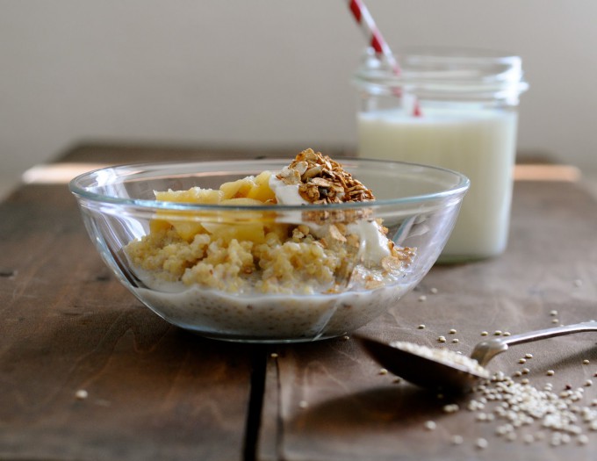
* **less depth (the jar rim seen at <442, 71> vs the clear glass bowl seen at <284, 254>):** The clear glass bowl.
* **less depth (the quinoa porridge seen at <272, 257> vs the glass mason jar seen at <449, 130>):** The quinoa porridge.
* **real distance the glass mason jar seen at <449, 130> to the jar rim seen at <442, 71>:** 3.8 centimetres.
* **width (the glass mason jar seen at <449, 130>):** 9.4 centimetres.
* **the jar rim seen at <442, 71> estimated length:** 8.8 centimetres.
